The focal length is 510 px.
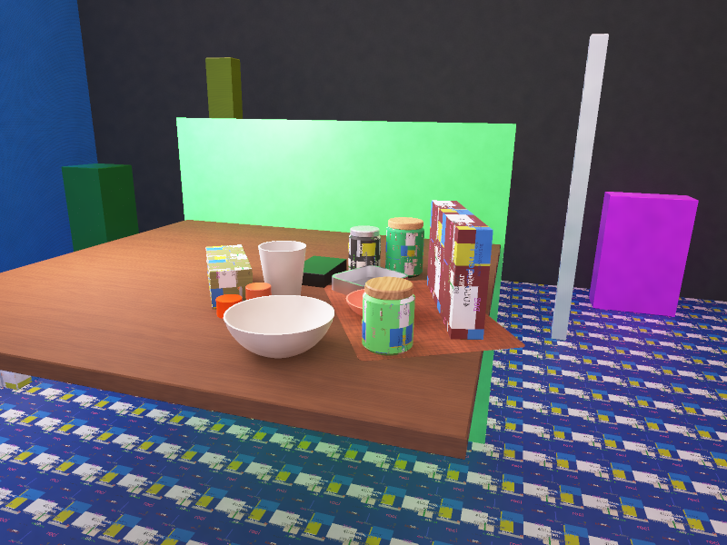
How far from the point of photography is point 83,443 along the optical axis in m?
1.643

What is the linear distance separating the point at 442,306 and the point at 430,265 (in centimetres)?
17.0

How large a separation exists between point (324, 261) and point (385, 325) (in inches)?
17.70

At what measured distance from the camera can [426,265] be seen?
1.256m

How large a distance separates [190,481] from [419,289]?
0.934m

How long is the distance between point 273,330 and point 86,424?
1288mm

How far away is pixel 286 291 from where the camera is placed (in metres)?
0.967

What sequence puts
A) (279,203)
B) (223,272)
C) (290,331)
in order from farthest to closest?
(279,203)
(223,272)
(290,331)

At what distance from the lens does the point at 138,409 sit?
184.3 cm

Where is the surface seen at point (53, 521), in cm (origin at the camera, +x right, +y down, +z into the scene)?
(-80.5, 64.7, 132.4)

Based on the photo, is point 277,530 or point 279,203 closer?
point 277,530

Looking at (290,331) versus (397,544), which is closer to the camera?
(290,331)

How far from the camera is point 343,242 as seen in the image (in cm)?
147.5

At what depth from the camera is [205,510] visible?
1.371 m

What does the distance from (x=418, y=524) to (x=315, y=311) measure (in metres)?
0.814

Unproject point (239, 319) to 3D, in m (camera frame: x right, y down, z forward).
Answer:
(-0.195, 0.073, 0.801)

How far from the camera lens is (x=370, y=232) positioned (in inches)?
44.65

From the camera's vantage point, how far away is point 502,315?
9.208 ft

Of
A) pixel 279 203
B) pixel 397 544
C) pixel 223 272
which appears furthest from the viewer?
pixel 279 203

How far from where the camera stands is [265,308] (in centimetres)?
84.0

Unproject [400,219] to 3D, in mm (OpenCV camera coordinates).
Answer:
(84, -121, 1162)

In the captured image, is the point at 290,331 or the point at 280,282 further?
the point at 280,282

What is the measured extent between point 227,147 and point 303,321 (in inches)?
39.90
